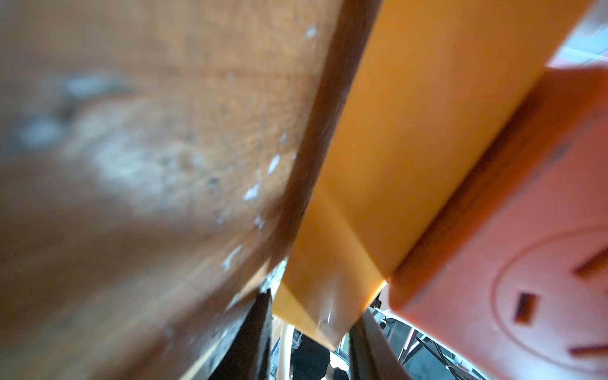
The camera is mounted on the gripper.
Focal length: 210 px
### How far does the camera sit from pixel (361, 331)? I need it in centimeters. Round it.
About 7 centimeters.

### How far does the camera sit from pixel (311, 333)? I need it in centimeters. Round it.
About 9 centimeters.

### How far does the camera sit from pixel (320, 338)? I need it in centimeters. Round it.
About 9 centimeters.

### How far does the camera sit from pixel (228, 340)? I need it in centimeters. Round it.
About 8 centimeters.

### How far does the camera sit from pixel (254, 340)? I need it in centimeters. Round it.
About 7 centimeters.

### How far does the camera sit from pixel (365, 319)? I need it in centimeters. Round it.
About 8 centimeters.

